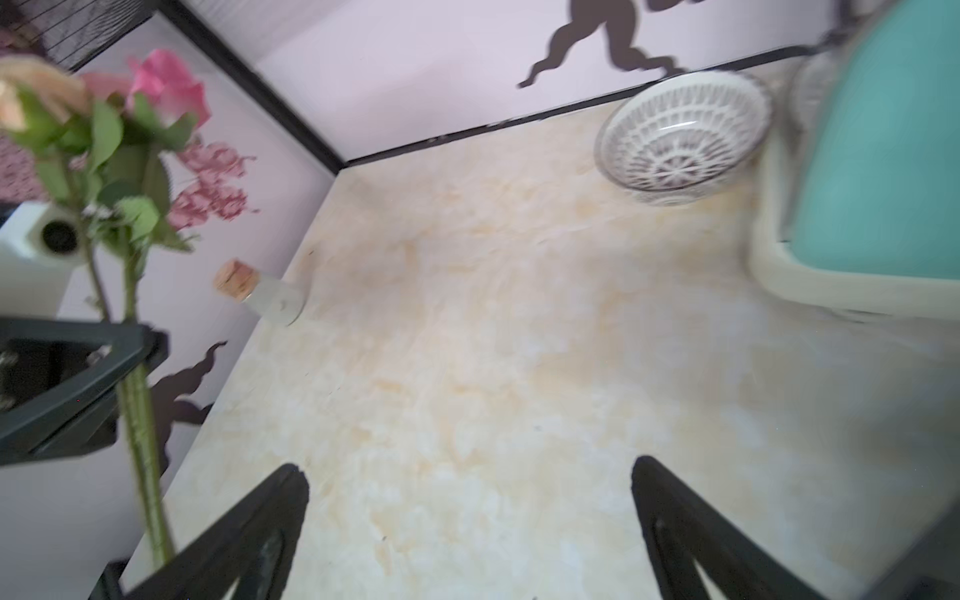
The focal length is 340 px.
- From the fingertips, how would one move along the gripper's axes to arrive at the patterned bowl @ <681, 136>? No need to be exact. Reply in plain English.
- Estimate: 19 centimetres right, 7 centimetres up and 27 centimetres forward.
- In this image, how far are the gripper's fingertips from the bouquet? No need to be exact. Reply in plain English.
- Close to 32 centimetres.
